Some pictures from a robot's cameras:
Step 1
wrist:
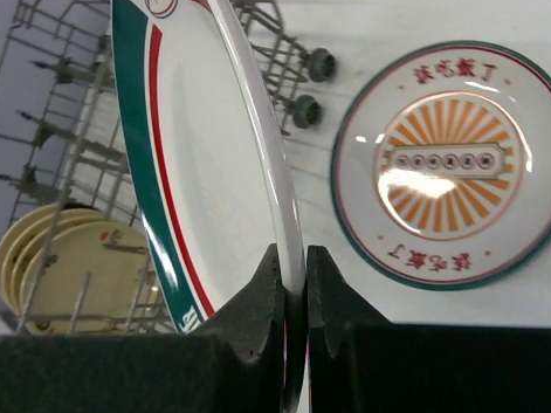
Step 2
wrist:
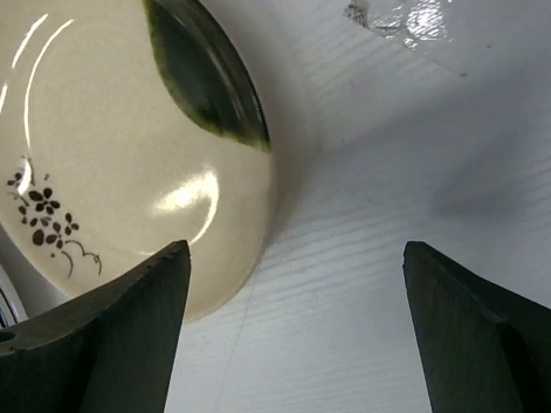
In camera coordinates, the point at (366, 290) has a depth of 18.0 centimeters.
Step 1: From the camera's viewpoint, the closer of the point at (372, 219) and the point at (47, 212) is the point at (372, 219).
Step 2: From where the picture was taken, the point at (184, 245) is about 14.9 centimeters away.
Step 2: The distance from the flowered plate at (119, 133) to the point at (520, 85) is 15.4 centimeters.
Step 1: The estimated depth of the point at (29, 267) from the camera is 48.9 centimeters.
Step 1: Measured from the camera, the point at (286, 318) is 10.4 centimeters away.
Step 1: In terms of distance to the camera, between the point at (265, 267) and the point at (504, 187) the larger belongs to the point at (504, 187).
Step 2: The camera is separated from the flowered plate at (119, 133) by 19.7 centimeters.
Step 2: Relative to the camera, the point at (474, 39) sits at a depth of 13.4 centimeters.
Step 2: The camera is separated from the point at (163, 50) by 17.1 centimeters.
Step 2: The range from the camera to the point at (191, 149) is 18.6 centimeters.
